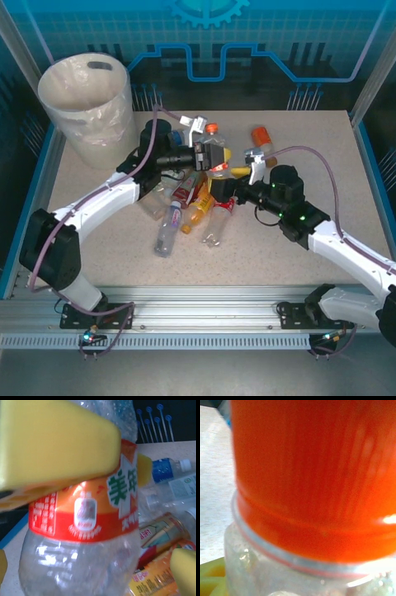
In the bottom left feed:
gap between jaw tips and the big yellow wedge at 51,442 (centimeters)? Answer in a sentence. The gap between the jaw tips and the big yellow wedge at 51,442 is about 6.8 cm.
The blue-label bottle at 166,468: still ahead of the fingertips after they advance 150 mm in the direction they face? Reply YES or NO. YES
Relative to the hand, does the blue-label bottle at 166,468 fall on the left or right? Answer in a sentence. In this image, the blue-label bottle at 166,468 sits on the gripper's right.
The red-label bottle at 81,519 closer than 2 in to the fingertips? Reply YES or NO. YES
